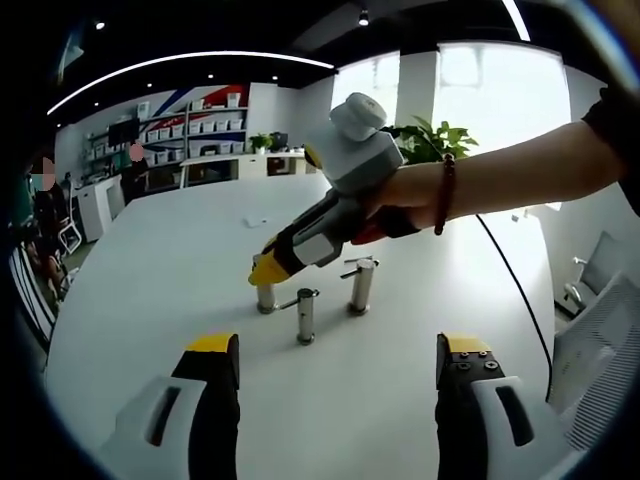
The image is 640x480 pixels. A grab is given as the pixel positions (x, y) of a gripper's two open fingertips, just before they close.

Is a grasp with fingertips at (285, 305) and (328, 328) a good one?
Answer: Yes

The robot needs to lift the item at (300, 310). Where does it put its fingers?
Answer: [[296, 299], [316, 338]]

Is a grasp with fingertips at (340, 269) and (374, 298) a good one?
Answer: Yes

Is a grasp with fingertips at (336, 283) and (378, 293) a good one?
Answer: Yes

